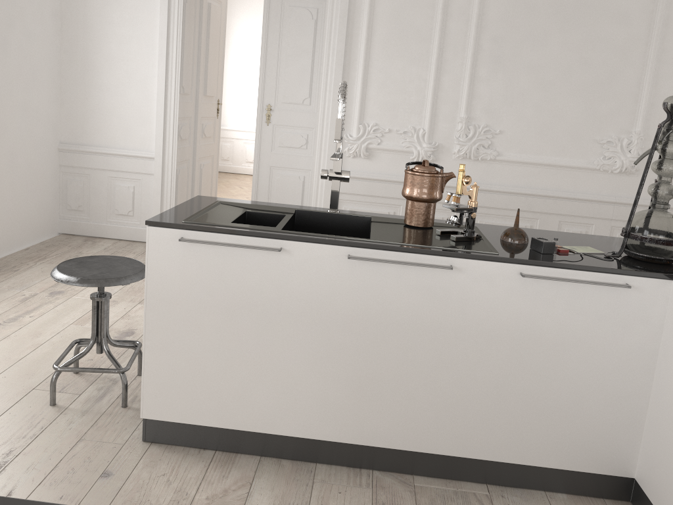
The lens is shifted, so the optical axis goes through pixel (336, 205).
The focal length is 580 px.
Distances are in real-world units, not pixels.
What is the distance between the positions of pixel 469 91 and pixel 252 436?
11.3 feet

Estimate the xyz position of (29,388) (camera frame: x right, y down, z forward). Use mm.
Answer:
(-1371, 813, 2592)

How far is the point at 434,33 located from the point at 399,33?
277 mm

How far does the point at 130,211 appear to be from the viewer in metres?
5.17

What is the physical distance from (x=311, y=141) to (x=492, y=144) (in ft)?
5.53

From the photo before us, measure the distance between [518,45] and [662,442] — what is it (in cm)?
348

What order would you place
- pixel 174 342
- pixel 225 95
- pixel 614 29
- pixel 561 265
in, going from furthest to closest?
1. pixel 225 95
2. pixel 614 29
3. pixel 174 342
4. pixel 561 265

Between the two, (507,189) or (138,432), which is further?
(507,189)

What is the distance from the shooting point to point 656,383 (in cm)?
207

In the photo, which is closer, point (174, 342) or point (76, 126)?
point (174, 342)

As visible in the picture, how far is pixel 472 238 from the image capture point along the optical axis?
228cm

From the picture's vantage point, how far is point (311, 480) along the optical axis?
7.01 ft

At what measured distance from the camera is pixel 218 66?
597 centimetres

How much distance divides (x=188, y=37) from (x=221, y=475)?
4.02m

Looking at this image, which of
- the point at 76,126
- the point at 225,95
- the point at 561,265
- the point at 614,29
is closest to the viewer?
the point at 561,265

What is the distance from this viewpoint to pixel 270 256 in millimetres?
2111

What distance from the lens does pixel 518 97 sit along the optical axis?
15.7ft

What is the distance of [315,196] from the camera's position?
5027 millimetres

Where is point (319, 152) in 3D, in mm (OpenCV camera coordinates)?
(-143, -454, 4965)

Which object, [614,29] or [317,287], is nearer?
[317,287]

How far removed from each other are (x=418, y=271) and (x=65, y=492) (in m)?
1.42

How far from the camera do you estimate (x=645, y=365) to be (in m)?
2.08

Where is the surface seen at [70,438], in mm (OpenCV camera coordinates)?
(-1031, 903, 2253)
